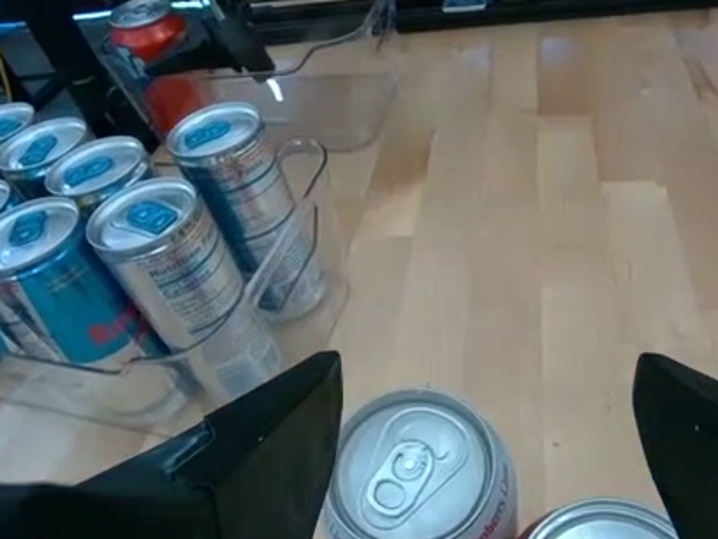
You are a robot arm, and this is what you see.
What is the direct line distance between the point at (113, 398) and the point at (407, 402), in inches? 8.6
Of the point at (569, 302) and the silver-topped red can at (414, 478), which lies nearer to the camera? silver-topped red can at (414, 478)
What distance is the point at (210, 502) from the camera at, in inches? 2.4
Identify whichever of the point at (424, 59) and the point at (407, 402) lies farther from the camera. point at (424, 59)
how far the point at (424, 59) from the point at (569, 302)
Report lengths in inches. 14.7
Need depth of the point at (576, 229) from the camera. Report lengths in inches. 15.5
